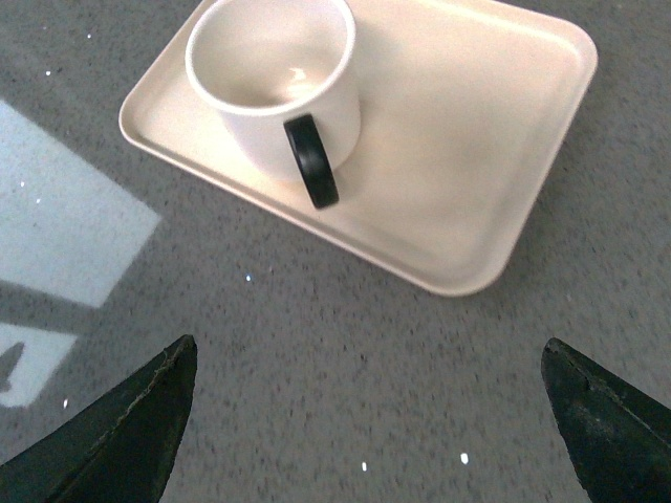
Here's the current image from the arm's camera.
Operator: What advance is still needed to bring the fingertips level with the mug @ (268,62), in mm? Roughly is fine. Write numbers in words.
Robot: Two hundred twenty-three millimetres.
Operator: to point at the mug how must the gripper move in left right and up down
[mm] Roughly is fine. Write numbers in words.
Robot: Fifty-two millimetres to the left, forty-four millimetres up.
